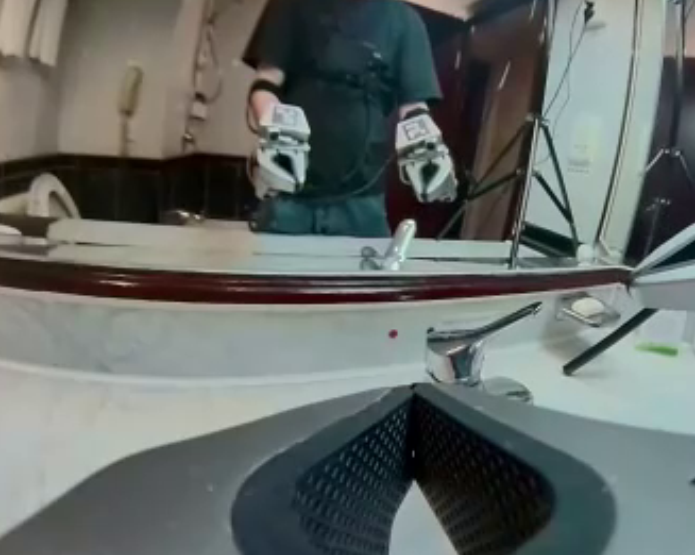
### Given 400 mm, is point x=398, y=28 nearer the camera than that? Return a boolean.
false

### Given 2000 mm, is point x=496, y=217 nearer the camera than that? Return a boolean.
true

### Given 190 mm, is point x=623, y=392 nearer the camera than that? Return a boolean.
false

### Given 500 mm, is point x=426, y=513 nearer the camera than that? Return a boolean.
true

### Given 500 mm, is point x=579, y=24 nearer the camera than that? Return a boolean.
false

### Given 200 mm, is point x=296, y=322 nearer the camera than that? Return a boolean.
false

